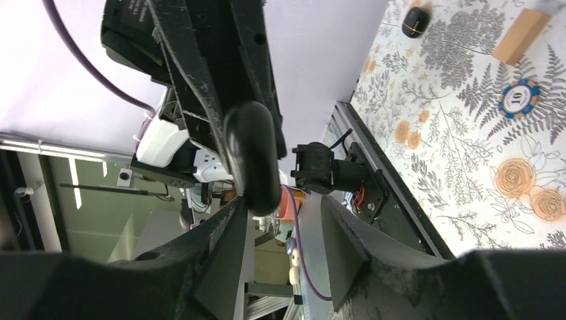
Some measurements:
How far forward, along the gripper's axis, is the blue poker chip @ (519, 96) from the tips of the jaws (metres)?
Close to 0.156 m.
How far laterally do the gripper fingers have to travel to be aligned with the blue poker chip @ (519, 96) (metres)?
0.238 m right, more or less.
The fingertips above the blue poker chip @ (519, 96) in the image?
No.
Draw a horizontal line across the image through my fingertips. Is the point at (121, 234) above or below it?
In the image, the point at (121, 234) is below the fingertips.
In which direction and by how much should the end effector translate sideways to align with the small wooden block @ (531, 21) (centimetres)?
Close to 24.1 cm right.
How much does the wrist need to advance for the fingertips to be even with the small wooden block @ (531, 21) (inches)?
Roughly 8.0 in ahead of the tips.
